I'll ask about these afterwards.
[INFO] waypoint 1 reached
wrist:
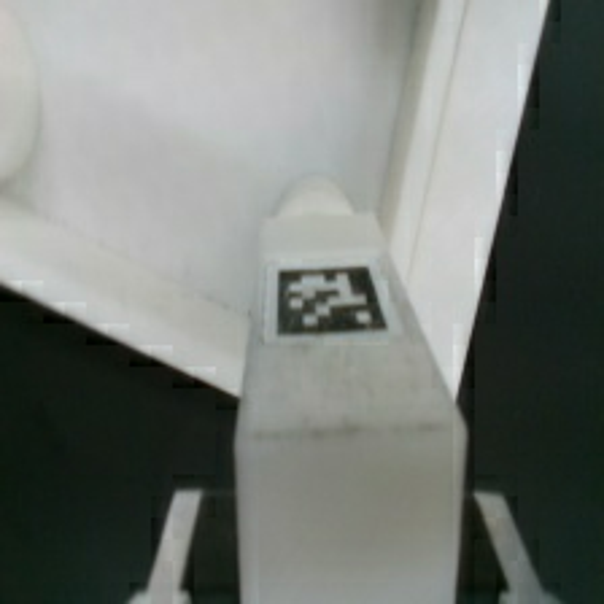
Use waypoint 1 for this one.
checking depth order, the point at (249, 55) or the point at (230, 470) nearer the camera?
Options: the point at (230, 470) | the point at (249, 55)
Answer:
the point at (249, 55)
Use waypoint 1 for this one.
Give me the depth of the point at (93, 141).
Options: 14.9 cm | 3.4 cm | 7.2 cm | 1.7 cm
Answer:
14.9 cm
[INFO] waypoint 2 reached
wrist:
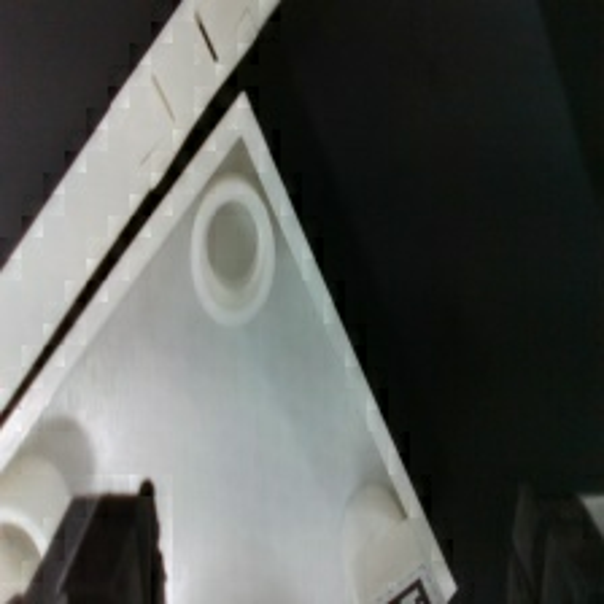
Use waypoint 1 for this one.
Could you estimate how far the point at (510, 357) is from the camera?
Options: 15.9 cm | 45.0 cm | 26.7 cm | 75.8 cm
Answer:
15.9 cm
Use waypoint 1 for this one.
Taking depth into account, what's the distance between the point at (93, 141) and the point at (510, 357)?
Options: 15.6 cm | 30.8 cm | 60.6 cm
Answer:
15.6 cm
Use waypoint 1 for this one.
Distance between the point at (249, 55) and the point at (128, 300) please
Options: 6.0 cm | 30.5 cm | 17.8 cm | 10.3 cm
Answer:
6.0 cm
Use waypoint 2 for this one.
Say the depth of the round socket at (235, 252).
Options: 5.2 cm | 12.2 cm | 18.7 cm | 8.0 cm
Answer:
18.7 cm
